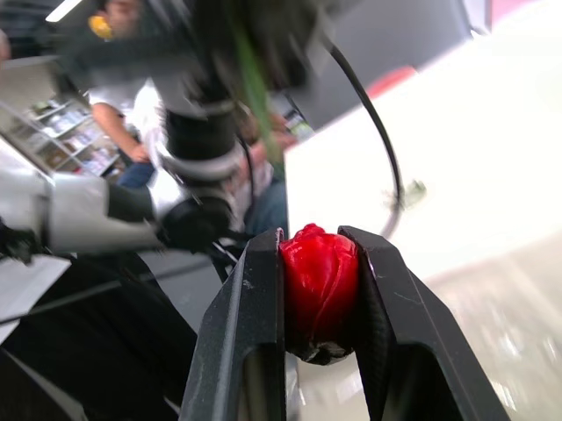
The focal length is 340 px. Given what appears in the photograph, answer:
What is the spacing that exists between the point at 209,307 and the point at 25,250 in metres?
0.252

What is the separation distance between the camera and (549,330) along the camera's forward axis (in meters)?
0.200

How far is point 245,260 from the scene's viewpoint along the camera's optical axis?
72 millimetres

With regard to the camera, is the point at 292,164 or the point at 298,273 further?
the point at 292,164

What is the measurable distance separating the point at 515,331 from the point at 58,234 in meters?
0.326

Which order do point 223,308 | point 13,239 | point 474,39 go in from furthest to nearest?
point 474,39
point 13,239
point 223,308

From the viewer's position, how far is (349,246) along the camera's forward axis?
7.7 cm

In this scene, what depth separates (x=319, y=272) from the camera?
0.070 meters

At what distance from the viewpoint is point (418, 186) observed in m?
0.369

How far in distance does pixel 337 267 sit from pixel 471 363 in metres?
0.029

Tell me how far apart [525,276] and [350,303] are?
0.220 metres

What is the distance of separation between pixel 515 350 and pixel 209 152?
0.794ft

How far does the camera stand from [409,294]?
64 millimetres

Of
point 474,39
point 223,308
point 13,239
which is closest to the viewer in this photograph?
point 223,308

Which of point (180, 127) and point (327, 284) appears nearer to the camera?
point (327, 284)

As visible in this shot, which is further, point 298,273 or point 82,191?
point 82,191

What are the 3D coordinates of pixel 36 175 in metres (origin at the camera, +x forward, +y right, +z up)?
(0.266, -0.193, 0.028)

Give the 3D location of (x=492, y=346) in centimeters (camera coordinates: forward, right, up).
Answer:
(21.1, 13.1, -8.4)

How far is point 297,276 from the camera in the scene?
0.071 m

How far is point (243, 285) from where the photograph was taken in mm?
66

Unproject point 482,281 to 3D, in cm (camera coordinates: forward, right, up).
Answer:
(24.6, 14.5, -5.1)

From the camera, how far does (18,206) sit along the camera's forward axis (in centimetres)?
24.7

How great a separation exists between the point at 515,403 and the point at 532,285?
78 mm
